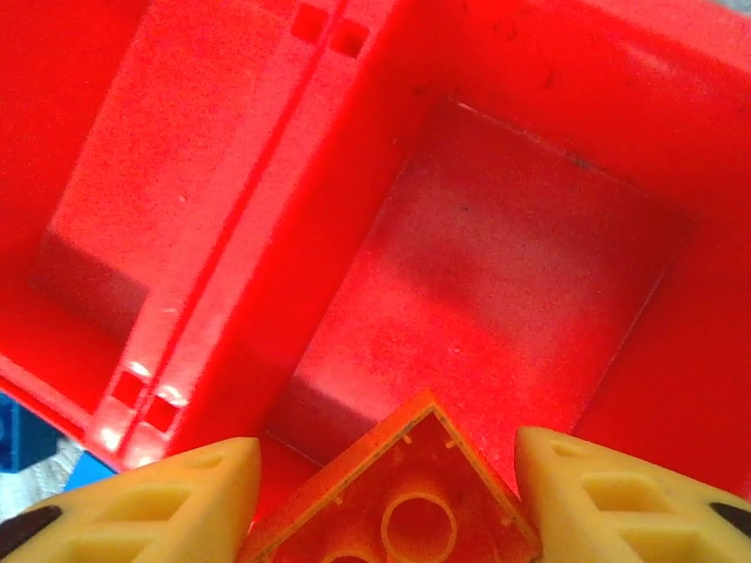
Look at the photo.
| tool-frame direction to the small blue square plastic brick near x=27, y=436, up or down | down |
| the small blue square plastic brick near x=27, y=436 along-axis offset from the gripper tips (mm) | 63 |
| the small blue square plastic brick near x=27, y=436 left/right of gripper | left |
